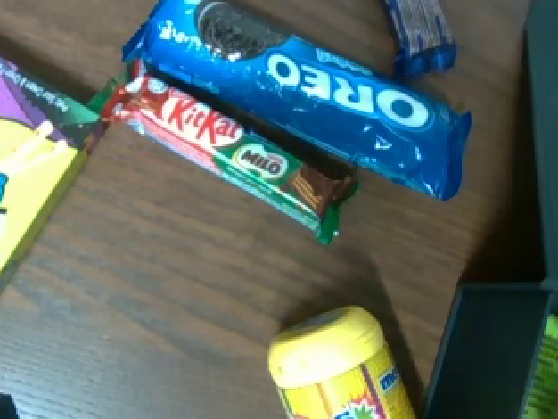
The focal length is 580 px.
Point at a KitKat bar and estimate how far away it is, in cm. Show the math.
Location: (152, 106)
Edges: (114, 89), (338, 211)
Span in the image = sqrt((338 - 114)^2 + (211 - 89)^2) = 255 px
Physical span: about 12.9 cm
Distance = focal length * physical span / span in the image = 580 * 12.9 / 255 = 29.3 cm
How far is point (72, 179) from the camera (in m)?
0.293
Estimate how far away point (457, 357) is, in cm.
30.8
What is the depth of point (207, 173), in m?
0.310
